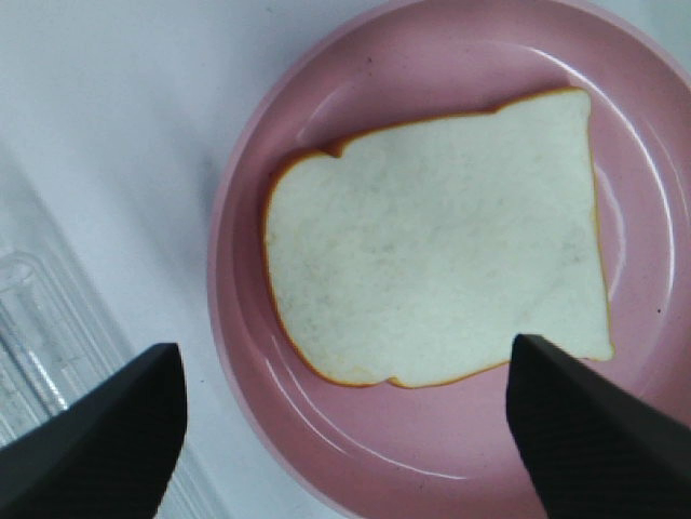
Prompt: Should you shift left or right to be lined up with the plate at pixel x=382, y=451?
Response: Right.

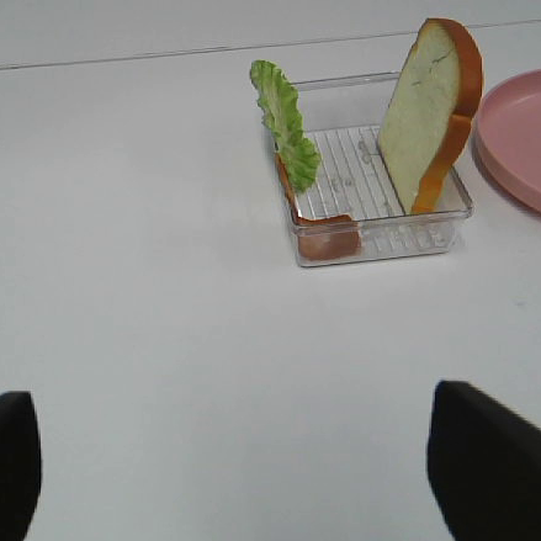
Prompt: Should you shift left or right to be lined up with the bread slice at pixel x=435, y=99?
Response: Right.

